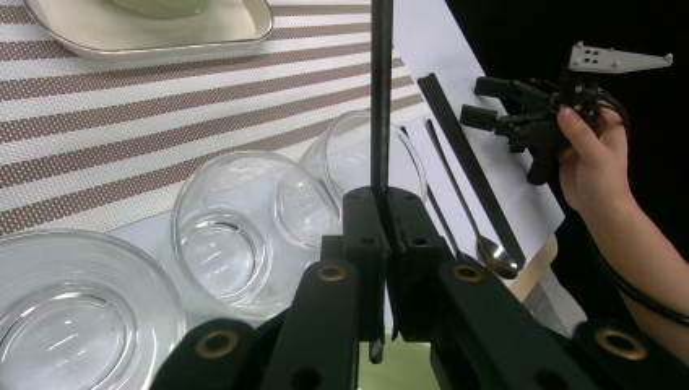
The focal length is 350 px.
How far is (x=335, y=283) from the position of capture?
0.227 ft

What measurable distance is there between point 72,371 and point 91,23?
0.20m

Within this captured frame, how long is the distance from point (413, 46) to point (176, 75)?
27.8cm

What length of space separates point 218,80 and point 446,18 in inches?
14.22

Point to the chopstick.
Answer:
(379, 98)

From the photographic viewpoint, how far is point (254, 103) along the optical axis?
265mm

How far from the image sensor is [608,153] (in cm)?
34.9

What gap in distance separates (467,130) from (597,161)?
13.4cm

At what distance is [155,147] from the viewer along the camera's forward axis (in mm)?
215

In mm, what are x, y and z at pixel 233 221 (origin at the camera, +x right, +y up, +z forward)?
(-71, -18, 226)

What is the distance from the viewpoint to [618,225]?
368 millimetres

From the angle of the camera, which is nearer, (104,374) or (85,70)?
(104,374)

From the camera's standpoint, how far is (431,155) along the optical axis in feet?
1.20

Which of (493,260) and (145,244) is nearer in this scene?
(145,244)

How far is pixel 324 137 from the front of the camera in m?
0.19

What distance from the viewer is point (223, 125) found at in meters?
0.24

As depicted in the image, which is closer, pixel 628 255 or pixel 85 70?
pixel 85 70

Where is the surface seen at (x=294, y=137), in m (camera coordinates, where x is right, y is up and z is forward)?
(-0.038, 0.045, 0.277)
